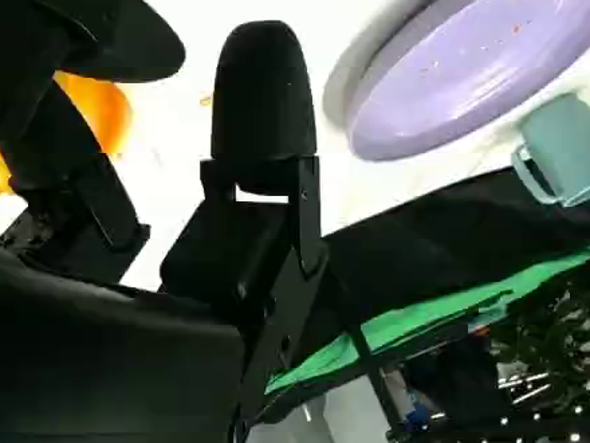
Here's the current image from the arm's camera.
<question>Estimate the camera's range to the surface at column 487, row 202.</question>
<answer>1064 mm or so.</answer>
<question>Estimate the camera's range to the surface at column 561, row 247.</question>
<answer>1061 mm or so.</answer>
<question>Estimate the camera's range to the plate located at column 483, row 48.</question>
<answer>364 mm or so.</answer>
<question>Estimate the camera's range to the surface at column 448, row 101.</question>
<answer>408 mm or so.</answer>
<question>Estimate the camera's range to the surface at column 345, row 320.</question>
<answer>950 mm or so.</answer>
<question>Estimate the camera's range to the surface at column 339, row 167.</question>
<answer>462 mm or so.</answer>
